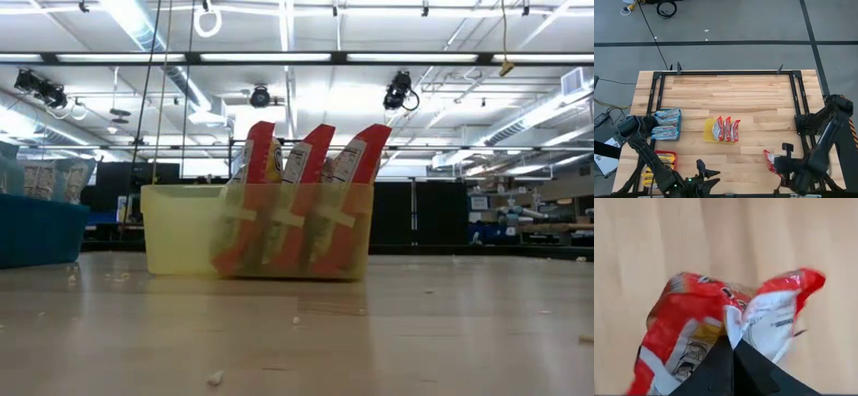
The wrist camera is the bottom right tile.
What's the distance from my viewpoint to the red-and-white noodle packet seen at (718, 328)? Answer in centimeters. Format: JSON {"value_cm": 10.4}
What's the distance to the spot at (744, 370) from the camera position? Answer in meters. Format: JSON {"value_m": 0.076}
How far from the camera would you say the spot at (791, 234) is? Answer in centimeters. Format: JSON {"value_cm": 26.0}
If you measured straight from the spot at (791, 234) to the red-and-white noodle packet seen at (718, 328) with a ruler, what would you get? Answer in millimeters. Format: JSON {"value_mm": 189}
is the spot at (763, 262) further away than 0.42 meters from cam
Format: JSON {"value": false}
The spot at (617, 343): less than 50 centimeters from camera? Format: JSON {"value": true}
